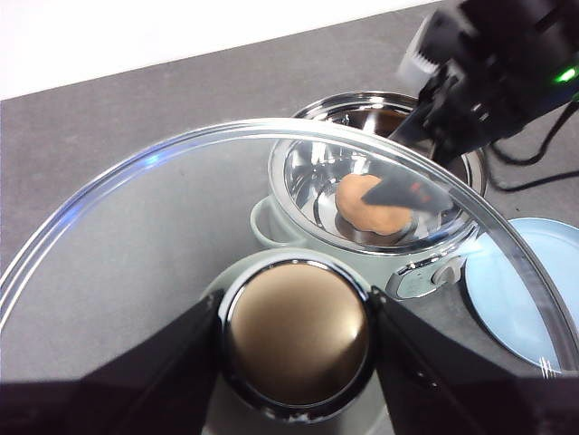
the plate at 512,288 range from camera	49.7 cm.
the spot at 303,390/the potato at 355,197 closer to camera	The spot at 303,390.
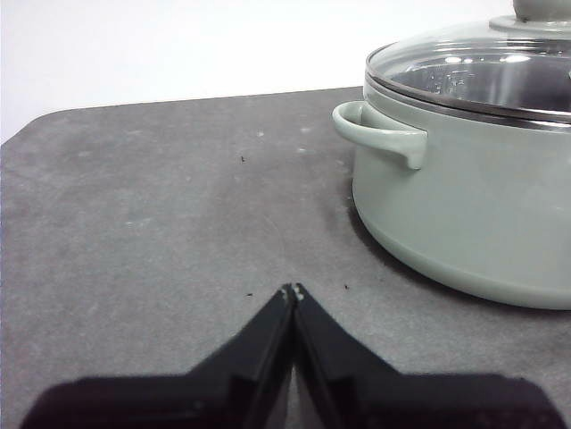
the spot at 111,326 range from camera	28.4 cm.
the steamer handle at 379,133/the spot at 210,379 closer to camera	The spot at 210,379.
